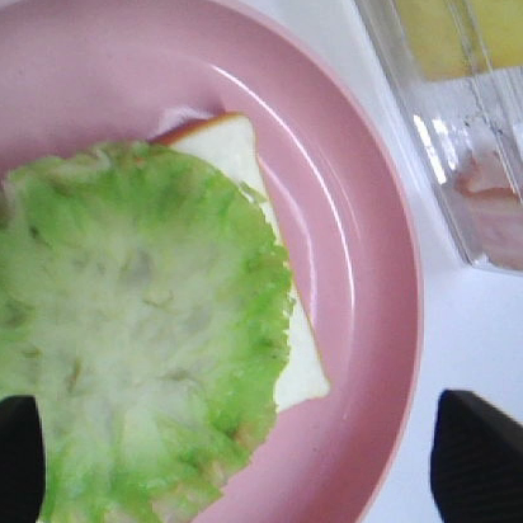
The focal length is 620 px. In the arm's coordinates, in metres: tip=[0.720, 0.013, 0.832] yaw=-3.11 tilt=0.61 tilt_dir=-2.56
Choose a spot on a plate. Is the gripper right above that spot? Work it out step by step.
Plate: pixel (28, 78)
Where the gripper would land: (101, 365)
Offset right in the image ≈ -0.015 m
Offset up in the image ≈ 0.084 m
Image right, in the arm's axes = (cos(yaw), sin(yaw)) = (cos(-3.11), sin(-3.11)) = (-1.000, -0.032)
Image up, in the arm's axes = (-sin(yaw), cos(yaw)) = (0.032, -1.000)
Move = offset right × image right + offset up × image up = -0.015 × (-1.000, -0.032) + 0.084 × (0.032, -1.000) = (0.018, -0.084) m
Goal = tip + move = (0.720, 0.013) + (0.018, -0.084) = (0.738, -0.071) m
Length of the move = √(0.018² + (-0.084)²) = 0.086 m
Lined up (within 0.02 m)? 0.086 ≥ 0.02, so no
